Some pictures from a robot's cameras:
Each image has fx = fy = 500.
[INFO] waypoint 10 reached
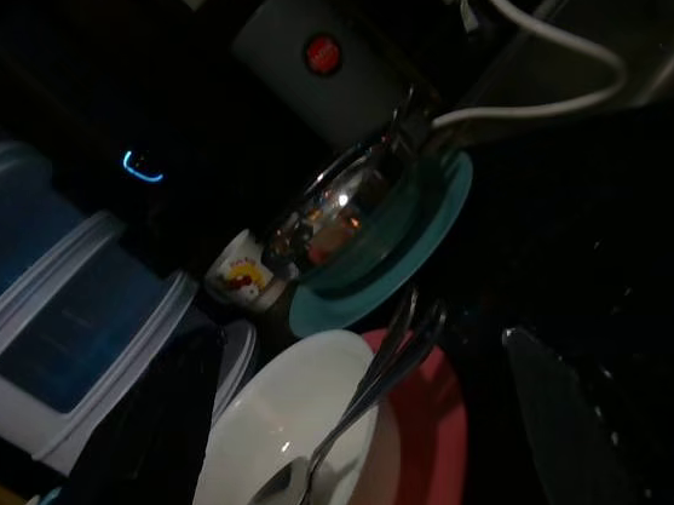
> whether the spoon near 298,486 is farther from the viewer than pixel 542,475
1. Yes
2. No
1
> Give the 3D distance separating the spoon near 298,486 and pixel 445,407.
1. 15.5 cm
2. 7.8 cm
2
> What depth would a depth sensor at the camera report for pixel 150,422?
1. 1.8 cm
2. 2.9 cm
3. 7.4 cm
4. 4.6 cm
3
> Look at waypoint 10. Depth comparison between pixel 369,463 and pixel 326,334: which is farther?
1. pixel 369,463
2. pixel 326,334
2
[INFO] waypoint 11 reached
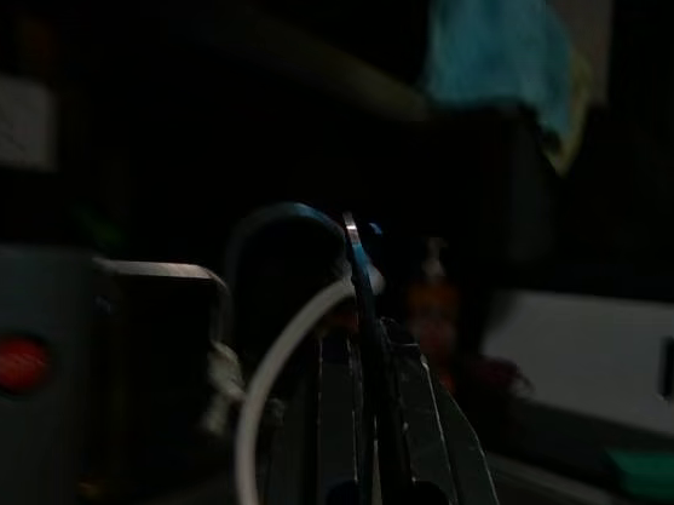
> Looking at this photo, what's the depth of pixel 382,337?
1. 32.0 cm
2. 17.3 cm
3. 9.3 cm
3
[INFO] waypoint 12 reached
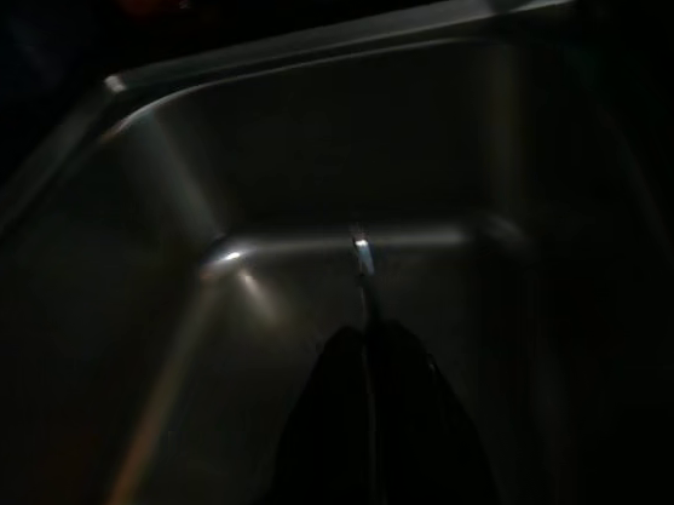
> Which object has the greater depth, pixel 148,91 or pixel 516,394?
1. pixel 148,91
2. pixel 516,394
1
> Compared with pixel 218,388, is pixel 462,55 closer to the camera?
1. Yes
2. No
1
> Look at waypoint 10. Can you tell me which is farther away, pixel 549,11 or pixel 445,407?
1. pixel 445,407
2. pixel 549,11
2
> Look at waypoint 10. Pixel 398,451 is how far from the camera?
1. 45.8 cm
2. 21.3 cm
2
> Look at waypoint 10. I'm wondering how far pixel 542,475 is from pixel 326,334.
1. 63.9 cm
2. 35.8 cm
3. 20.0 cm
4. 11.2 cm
3
